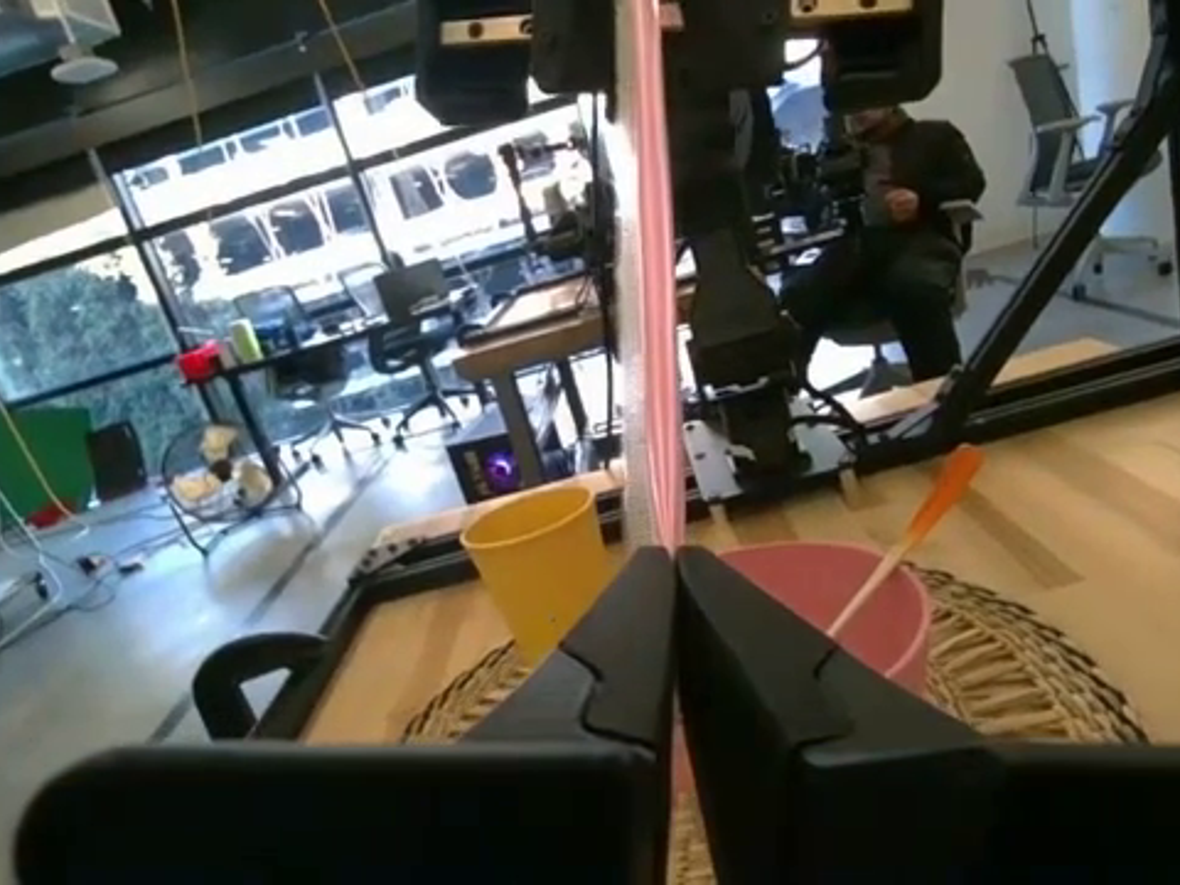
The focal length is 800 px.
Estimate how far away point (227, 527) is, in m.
4.322
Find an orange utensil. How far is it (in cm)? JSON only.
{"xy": [967, 458], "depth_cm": 37.2}
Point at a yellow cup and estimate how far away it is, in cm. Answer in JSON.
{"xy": [534, 542], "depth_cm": 43.6}
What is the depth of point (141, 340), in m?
4.584
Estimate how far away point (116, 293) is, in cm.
452.7
